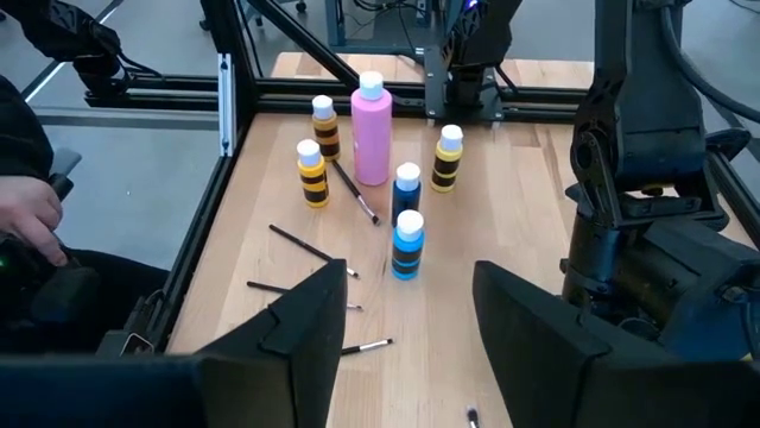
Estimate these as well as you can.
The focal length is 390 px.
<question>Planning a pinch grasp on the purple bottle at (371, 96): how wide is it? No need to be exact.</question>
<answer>About 5 cm</answer>
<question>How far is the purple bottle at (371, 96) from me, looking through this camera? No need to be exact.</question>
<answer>About 45 cm</answer>
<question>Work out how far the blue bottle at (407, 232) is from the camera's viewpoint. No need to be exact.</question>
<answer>About 40 cm</answer>
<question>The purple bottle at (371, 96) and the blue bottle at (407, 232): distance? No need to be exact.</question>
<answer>About 17 cm</answer>
